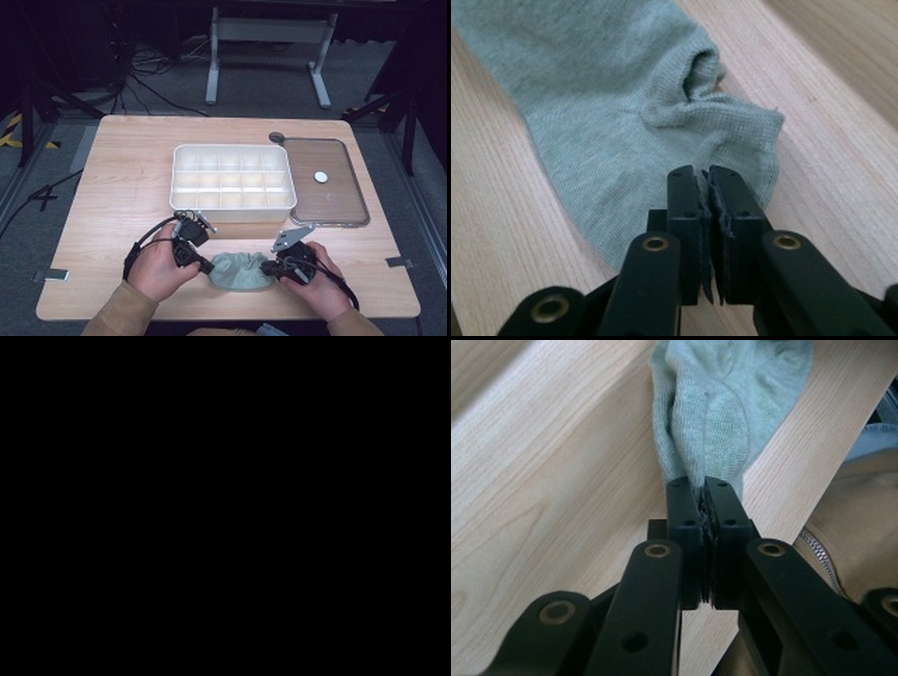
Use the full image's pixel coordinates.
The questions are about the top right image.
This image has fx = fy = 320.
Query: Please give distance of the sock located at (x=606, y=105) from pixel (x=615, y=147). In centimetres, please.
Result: 2.2
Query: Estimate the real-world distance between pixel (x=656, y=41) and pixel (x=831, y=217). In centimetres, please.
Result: 9.1
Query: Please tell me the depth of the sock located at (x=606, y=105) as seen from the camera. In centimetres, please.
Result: 12.6
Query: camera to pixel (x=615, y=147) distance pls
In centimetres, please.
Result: 11.4
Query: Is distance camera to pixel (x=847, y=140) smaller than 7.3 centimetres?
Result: no
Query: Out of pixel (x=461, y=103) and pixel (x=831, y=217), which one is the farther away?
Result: pixel (x=461, y=103)
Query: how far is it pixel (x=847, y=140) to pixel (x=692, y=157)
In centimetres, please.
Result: 6.1
